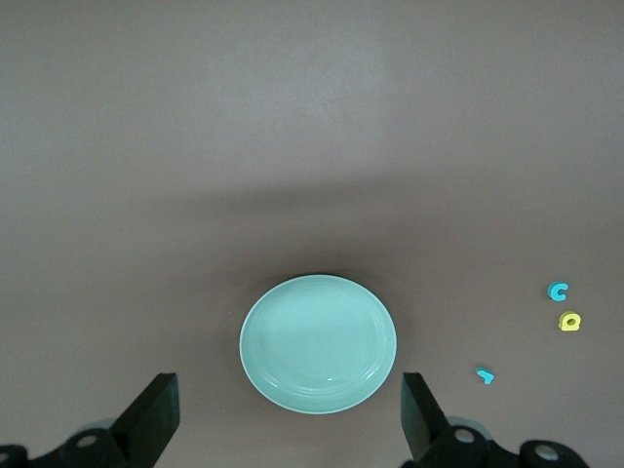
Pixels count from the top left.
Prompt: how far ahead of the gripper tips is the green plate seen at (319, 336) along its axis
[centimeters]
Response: 32.2cm.

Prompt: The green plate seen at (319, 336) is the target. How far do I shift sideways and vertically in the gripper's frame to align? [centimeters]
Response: Right 1.5cm; down 9.5cm.

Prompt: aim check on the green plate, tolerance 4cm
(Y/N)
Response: N.

